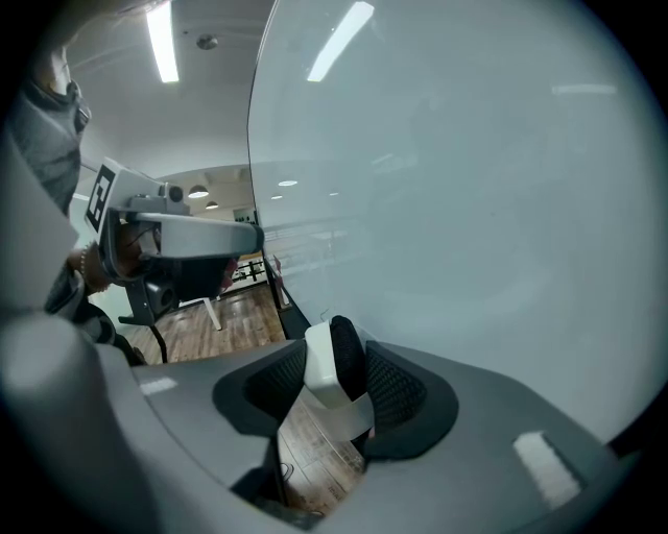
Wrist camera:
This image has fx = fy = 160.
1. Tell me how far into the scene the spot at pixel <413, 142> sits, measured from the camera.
Around 2.9 inches.
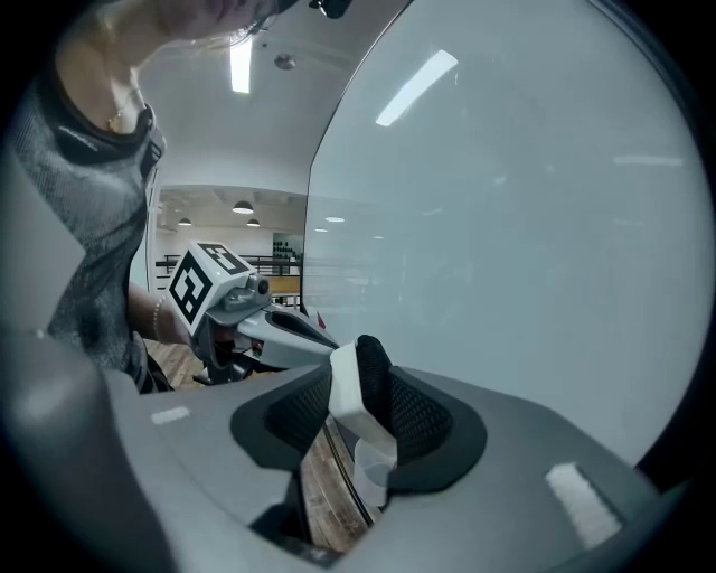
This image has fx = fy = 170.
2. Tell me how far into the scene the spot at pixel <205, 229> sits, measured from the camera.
Around 163.2 inches.
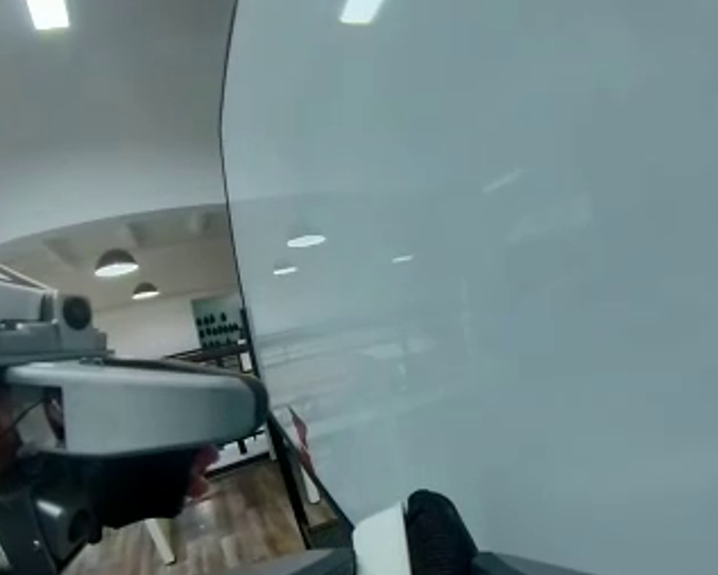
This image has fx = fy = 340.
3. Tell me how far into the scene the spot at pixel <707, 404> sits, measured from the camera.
Around 2.3 inches.
